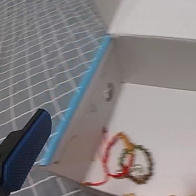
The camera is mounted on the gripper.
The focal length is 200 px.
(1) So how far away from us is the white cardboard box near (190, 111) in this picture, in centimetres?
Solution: Approximately 31.3cm.
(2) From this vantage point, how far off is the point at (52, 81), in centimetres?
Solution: Approximately 43.4cm.
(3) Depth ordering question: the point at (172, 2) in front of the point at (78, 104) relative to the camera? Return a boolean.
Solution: False
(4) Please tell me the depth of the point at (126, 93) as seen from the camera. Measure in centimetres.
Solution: Approximately 37.1cm.
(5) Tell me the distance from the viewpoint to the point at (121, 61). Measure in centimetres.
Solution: Approximately 34.0cm.
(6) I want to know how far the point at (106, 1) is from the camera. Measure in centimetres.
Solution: Approximately 27.8cm.
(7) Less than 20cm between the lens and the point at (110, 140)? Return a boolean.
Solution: False
